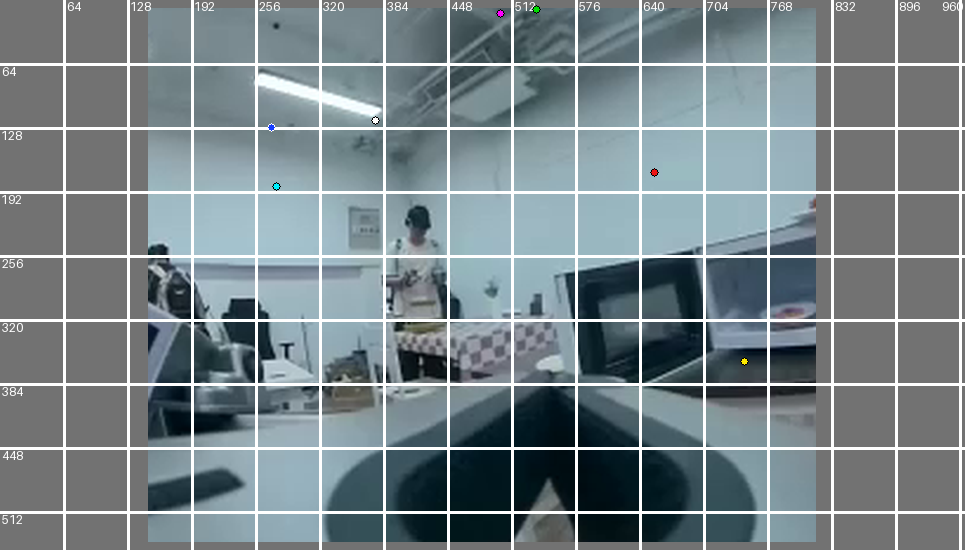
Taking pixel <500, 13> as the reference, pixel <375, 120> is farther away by five feet.
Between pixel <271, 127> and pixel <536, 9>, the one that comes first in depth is pixel <536, 9>.
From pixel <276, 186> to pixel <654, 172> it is thirteen feet.
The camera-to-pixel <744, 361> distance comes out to two feet.
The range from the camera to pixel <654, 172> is eight feet.
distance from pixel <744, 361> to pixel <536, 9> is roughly nine feet
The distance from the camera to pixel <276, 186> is twelve feet.
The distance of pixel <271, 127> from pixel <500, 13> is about ten feet.
